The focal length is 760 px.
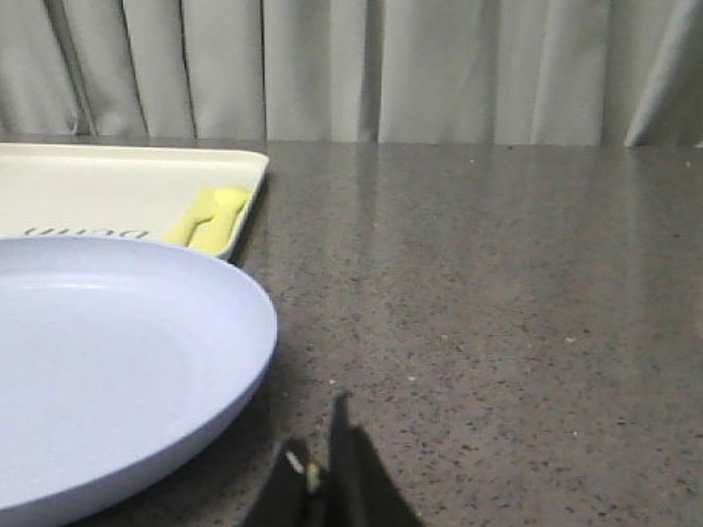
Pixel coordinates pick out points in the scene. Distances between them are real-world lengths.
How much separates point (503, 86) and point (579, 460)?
524 mm

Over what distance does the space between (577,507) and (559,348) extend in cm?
11.6

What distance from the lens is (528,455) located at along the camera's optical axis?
0.917 ft

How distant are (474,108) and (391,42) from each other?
104 millimetres

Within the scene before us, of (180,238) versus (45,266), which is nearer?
(45,266)

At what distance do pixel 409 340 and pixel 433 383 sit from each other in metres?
0.041

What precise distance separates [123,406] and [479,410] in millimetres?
143

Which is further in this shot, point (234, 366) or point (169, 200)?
point (169, 200)

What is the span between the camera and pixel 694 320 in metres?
0.391

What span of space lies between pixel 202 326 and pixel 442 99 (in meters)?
0.463

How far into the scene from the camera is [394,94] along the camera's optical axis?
733 mm

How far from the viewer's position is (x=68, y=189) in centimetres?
56.7

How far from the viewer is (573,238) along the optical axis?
50.1 centimetres

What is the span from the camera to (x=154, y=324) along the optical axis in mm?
357

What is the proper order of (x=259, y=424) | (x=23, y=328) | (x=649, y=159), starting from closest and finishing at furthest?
1. (x=259, y=424)
2. (x=23, y=328)
3. (x=649, y=159)

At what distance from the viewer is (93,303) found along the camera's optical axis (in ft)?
1.226

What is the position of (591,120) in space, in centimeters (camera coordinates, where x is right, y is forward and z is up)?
(22.7, 74.0, 13.5)

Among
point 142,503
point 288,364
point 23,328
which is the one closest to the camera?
point 142,503

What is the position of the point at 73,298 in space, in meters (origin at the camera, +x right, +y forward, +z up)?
(-0.140, 0.376, -0.018)

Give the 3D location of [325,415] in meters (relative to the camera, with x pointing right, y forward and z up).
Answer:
(-0.010, 0.300, -0.061)

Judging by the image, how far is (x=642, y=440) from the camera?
0.292 m

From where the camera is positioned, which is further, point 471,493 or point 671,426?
point 671,426

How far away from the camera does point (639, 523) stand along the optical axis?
0.248 m
